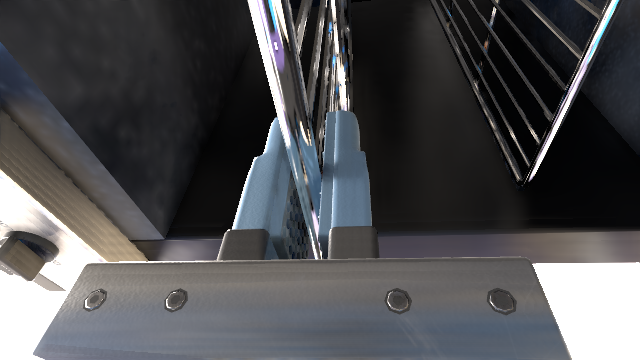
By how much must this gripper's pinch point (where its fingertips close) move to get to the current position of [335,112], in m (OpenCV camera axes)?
(0.005, -0.012, -0.016)

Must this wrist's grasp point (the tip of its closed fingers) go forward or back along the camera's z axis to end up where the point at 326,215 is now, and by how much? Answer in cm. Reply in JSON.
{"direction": "back", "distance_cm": 4.6}

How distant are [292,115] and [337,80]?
20.8 cm

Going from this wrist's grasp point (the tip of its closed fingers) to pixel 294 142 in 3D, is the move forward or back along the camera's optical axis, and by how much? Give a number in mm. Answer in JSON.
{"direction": "back", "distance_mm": 48}

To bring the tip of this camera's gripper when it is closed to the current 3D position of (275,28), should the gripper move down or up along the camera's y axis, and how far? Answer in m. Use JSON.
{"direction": "up", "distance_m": 0.018}

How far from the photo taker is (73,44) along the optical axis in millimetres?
234

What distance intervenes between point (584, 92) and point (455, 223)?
0.875 ft

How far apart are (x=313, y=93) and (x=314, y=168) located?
0.04 meters

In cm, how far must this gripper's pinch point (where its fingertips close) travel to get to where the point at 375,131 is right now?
28.6

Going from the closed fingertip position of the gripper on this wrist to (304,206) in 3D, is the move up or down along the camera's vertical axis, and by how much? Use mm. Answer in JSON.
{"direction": "down", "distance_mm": 19}

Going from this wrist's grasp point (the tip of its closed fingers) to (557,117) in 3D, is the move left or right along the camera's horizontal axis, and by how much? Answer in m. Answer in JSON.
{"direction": "right", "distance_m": 0.171}

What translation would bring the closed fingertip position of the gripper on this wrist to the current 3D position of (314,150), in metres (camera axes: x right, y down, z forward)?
(-0.002, 0.003, -0.042)

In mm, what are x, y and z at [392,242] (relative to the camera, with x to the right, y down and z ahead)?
(68, 59, 312)

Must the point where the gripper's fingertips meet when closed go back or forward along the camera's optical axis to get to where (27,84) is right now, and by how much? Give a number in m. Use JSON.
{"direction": "forward", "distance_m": 0.075}

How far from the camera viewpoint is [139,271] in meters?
0.07

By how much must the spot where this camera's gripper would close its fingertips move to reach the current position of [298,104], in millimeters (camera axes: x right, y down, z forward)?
(-5, -6, -55)

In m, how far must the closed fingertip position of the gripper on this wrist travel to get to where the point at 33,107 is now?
0.21

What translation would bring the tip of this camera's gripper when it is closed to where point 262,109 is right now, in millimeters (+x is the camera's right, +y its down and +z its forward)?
(-81, -88, 337)

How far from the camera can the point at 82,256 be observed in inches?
11.45

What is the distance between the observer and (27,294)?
6.549ft
